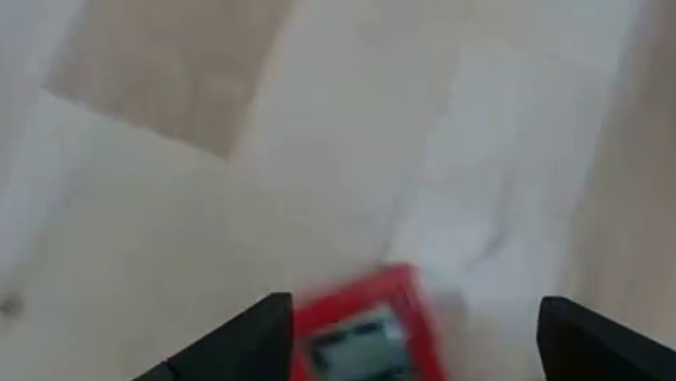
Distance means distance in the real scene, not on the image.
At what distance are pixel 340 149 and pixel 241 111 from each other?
0.085 ft

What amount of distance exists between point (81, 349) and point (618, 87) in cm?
15.0

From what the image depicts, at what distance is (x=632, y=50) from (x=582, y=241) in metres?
0.055

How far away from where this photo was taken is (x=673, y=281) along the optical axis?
5.46 inches

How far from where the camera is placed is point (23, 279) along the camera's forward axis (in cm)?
12.9

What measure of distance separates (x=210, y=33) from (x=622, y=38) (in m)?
0.110

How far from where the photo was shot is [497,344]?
13.3 centimetres

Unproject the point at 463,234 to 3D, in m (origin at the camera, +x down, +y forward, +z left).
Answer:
(0.011, 0.137, -0.032)

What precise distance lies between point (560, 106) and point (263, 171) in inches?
3.13

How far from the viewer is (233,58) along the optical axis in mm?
142

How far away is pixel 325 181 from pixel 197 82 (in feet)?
0.131

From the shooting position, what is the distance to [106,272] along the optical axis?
0.130 metres

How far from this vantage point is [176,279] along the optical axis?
0.131 metres

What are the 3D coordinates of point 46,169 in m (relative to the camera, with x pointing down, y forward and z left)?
(-0.005, 0.134, 0.068)

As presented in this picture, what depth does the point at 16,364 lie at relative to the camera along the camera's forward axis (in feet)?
0.412

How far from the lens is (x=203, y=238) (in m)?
0.133

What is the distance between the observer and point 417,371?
130mm

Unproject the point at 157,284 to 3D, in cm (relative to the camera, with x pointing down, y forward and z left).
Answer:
(2.2, 13.1, 4.2)
